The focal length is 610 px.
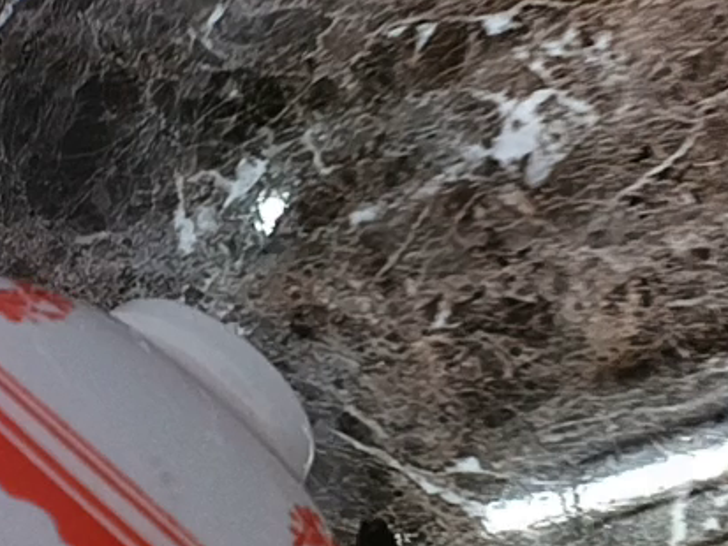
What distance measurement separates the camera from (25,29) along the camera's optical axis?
0.656ft

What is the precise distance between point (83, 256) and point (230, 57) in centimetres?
9.6

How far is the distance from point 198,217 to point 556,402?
5.35 inches

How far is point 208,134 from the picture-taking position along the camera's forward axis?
0.195 metres

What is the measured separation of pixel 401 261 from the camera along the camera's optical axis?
0.191m

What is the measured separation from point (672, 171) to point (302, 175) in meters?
0.117

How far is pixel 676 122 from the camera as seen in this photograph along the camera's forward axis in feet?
0.541

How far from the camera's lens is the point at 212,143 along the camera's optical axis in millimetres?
195

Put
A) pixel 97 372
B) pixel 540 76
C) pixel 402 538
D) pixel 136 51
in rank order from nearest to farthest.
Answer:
pixel 97 372
pixel 540 76
pixel 136 51
pixel 402 538

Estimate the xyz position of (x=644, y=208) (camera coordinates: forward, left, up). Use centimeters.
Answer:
(17.3, -8.7, 1.8)

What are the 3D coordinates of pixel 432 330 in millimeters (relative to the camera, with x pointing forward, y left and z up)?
(194, -22, -18)

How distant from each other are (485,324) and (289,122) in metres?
0.090

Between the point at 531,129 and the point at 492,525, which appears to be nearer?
the point at 531,129

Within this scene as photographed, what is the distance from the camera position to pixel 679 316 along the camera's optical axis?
17.7 cm

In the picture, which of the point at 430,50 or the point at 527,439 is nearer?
the point at 430,50

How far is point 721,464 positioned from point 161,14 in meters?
0.254

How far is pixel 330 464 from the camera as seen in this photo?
0.213 m

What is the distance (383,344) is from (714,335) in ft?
0.364

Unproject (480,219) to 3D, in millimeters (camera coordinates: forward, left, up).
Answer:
(184, -36, 16)

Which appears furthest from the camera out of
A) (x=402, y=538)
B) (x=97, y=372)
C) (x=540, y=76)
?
(x=402, y=538)

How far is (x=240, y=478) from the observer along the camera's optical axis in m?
0.062

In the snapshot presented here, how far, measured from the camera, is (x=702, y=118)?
16.3 cm

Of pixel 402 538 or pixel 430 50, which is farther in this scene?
pixel 402 538
